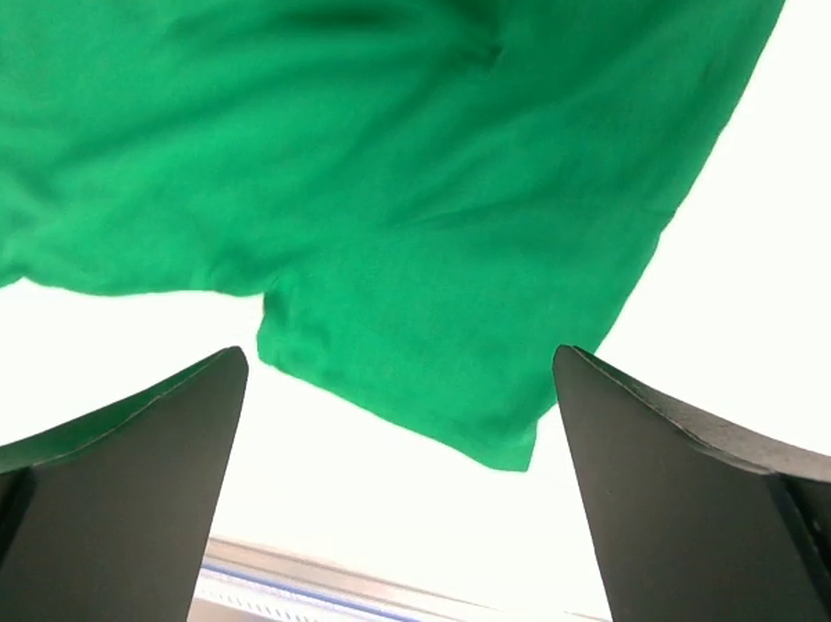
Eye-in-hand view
What is the Euclidean distance from the gripper fingertips to the green t-shirt at column 443, row 155? Answer: 4.2 in.
